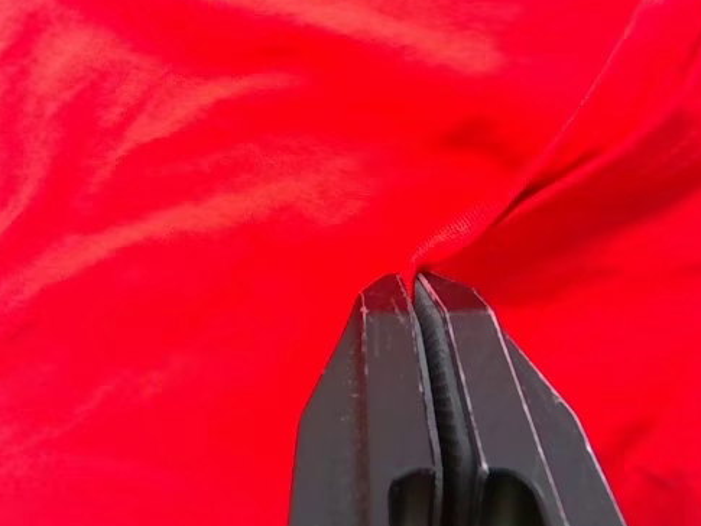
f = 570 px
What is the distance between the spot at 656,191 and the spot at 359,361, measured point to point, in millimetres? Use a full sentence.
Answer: The actual distance between the spot at 656,191 and the spot at 359,361 is close to 71 millimetres.
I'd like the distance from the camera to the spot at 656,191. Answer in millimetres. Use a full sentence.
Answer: In camera coordinates, the spot at 656,191 has a depth of 105 millimetres.
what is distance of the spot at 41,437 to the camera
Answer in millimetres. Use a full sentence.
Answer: The z-distance from the camera to the spot at 41,437 is 124 millimetres.
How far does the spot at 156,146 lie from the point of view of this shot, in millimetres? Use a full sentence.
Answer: The distance between the lens and the spot at 156,146 is 130 millimetres.
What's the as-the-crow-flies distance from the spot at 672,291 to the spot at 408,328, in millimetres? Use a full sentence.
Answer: The direct distance between the spot at 672,291 and the spot at 408,328 works out to 62 millimetres.
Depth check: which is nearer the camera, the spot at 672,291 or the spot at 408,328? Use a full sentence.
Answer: Of the spot at 408,328 and the spot at 672,291, the one nearer the lens is the spot at 408,328.
